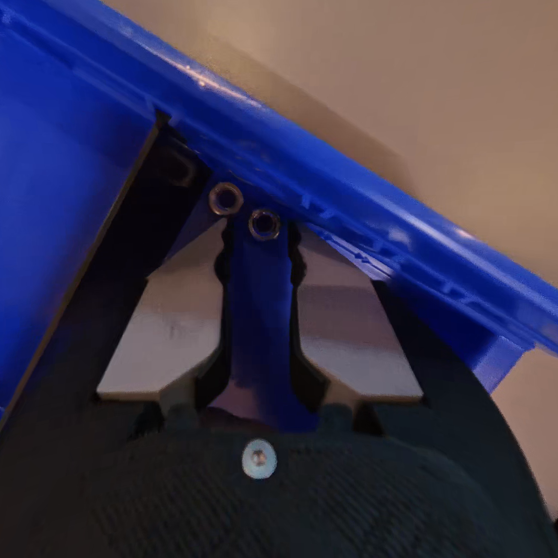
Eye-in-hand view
Measured from the camera, the point at (538,518) is 2 inches away.
Of the point at (386,345) and the point at (502,53), the one in front from the camera's view is the point at (386,345).
From the lens, the point at (153,110) is about 3 inches away.
Out of the point at (552,227) and the point at (286,88), the one further from the camera is the point at (552,227).
The range from the camera to the point at (513,104) is 6 inches.
